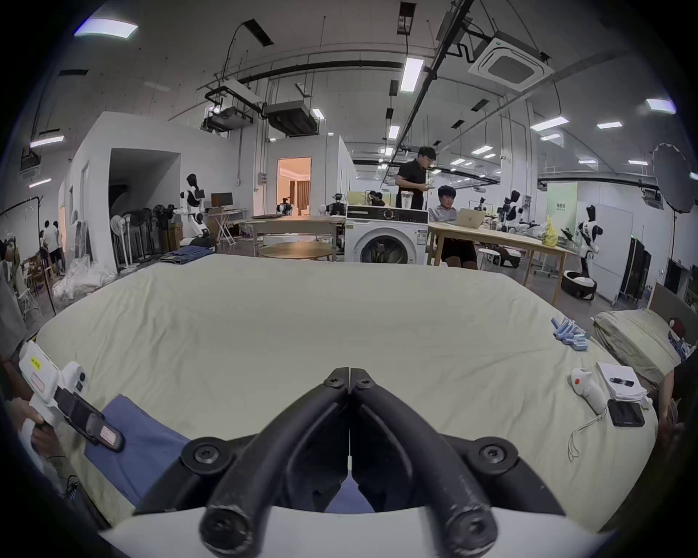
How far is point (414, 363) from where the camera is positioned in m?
0.352

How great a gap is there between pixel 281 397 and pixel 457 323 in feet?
1.458

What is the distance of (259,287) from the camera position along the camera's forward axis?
0.653m

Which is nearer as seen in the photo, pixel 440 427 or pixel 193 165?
pixel 440 427

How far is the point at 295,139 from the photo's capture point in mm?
5336

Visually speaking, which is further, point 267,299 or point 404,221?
point 404,221

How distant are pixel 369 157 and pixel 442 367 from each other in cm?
890.3

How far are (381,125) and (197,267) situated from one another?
8.965 m

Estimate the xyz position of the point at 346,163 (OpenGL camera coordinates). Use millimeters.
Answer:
(-95, 4167, -6702)

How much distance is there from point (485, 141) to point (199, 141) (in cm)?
885.0

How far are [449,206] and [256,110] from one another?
549.9 centimetres

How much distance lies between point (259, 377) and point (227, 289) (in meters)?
0.433

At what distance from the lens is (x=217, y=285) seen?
642mm

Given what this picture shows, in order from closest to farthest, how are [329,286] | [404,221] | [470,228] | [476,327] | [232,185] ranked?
[476,327], [329,286], [404,221], [470,228], [232,185]

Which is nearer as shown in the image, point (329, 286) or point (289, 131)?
point (329, 286)

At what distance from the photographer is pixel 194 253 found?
954mm

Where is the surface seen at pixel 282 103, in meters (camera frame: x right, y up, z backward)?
(-1.656, 4.396, -3.764)

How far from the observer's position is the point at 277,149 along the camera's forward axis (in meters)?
5.441

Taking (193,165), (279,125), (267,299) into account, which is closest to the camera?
(267,299)

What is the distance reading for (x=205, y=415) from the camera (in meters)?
0.206

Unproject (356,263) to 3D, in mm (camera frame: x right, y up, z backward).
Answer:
(38, 74, -1000)

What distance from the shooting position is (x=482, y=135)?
5.241 m

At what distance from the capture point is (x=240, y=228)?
5.299 metres
